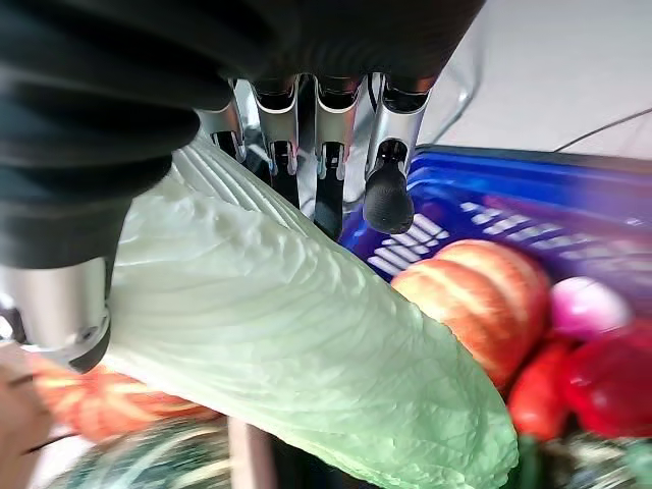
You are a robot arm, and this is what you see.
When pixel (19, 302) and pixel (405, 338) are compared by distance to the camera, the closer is pixel (19, 302).
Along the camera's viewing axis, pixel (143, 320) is 0.094 metres out.
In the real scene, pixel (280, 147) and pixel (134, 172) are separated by 0.089 metres, point to point.
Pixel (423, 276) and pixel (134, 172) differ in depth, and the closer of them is pixel (134, 172).
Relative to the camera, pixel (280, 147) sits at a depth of 0.143 metres.
